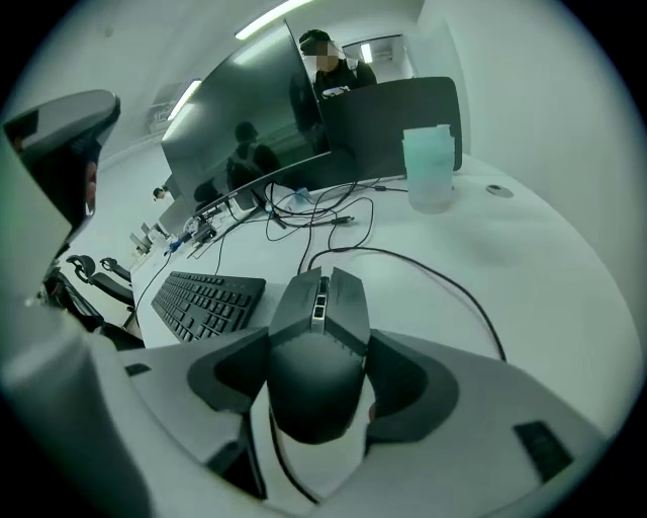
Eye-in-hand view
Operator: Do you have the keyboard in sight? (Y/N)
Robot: Y
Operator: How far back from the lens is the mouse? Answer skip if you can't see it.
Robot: Approx. 7.4 centimetres
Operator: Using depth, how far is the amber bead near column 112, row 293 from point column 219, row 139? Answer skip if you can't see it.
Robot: skip
